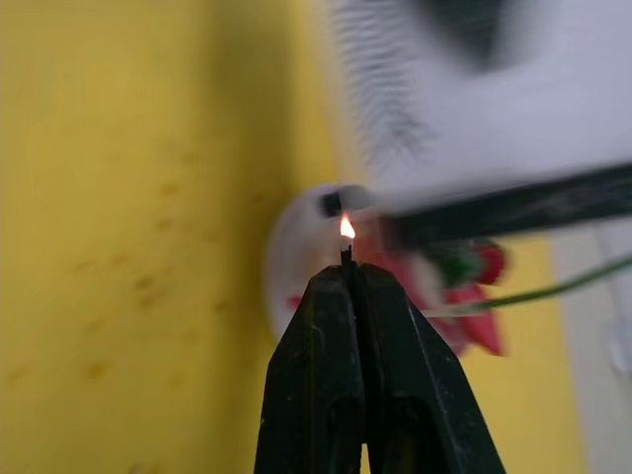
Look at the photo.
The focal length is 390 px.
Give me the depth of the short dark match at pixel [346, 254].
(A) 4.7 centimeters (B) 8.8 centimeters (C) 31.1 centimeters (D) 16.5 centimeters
B

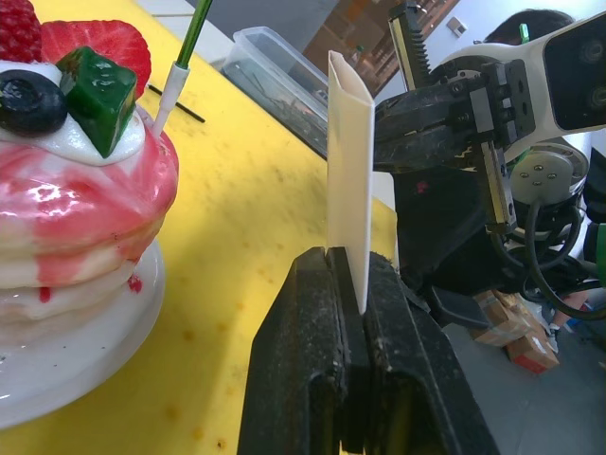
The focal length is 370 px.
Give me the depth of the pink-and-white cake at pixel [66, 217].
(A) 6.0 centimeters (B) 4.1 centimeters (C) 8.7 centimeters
C

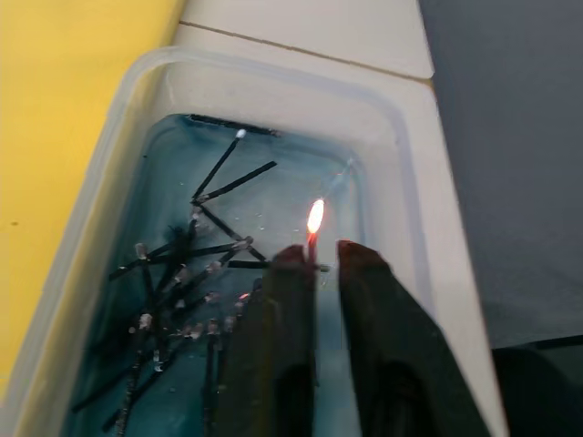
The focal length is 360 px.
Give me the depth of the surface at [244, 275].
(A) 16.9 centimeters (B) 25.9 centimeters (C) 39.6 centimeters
A

